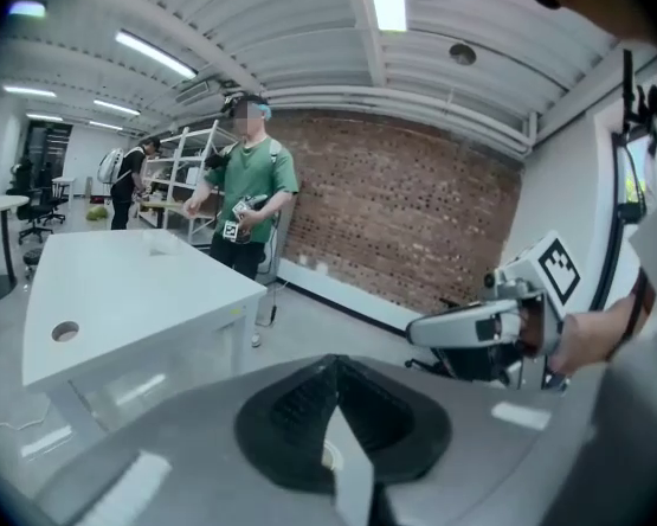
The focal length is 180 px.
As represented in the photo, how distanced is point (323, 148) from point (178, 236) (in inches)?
96.42

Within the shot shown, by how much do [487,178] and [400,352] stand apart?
6.783ft

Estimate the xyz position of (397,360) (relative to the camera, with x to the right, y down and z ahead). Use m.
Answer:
(0.628, 0.893, 1.436)

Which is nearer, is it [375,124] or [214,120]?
[375,124]

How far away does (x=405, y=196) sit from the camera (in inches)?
69.49

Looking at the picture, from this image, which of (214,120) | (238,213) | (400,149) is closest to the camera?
(238,213)

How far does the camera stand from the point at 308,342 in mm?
1406

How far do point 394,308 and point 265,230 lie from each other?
160.1cm

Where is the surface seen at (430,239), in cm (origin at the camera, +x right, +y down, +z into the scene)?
(107.6, -25.2, 173.0)

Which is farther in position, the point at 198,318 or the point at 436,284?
the point at 436,284

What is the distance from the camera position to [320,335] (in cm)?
153.8

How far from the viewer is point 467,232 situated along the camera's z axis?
158.8cm

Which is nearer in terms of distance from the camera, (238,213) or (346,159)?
(238,213)

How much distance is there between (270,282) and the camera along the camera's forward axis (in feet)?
7.326

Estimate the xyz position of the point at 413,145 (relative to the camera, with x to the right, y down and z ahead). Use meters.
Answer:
(0.927, -1.308, 1.659)

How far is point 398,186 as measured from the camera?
177.7cm

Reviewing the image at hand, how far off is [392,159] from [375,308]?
1701 millimetres

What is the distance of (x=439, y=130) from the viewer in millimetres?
1535

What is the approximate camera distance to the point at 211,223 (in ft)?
8.732

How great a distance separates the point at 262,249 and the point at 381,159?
1.623 meters

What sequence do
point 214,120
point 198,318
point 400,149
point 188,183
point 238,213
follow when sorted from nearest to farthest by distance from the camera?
point 198,318 < point 238,213 < point 400,149 < point 188,183 < point 214,120

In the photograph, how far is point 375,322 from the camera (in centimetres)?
198.9

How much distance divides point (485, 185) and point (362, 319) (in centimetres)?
205.9
